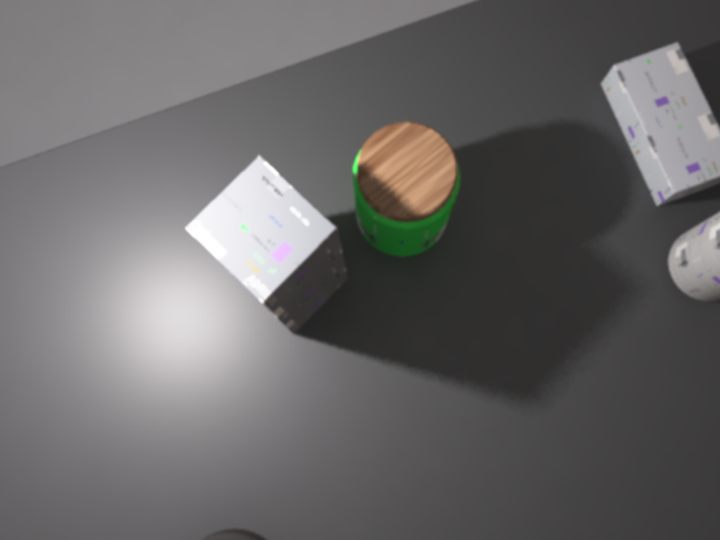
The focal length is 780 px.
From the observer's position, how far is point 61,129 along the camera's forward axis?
143.3cm

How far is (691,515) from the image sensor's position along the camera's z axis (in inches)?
26.91

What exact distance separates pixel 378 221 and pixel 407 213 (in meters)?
0.032

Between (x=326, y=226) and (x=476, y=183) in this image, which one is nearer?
(x=326, y=226)

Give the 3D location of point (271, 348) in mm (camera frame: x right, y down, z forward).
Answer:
(-82, 72, 719)

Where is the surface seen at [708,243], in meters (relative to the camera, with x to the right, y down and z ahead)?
(0.284, -0.021, 0.634)

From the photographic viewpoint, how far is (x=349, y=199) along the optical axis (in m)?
0.744

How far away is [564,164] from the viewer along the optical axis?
0.746 metres

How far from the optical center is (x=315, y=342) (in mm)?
719

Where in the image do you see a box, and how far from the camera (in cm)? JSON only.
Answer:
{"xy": [668, 124], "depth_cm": 70.6}

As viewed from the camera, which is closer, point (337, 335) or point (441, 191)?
point (441, 191)

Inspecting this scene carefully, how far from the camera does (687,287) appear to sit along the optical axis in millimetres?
701

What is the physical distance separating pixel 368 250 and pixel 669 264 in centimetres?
27.8

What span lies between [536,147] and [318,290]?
26.5 cm

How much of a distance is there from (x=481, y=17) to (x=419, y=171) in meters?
0.254

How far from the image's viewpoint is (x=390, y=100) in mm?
762

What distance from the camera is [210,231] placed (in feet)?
1.755
